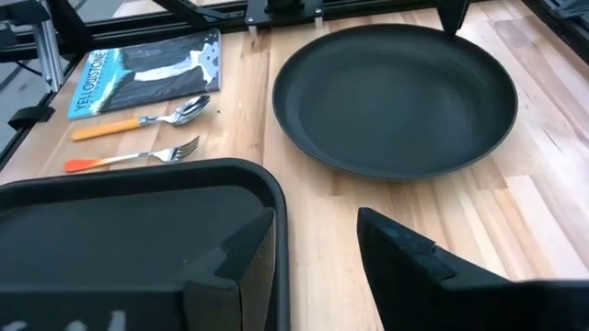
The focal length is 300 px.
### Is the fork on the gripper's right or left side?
Going by the photo, left.

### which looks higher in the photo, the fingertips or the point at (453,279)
In the photo, the fingertips appear higher than the point at (453,279).

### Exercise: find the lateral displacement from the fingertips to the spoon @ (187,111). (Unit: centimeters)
Something like 14.3 cm to the left.

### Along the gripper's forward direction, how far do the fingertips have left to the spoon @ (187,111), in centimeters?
27.7 cm forward.

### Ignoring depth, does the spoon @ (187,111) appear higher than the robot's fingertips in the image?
Yes.

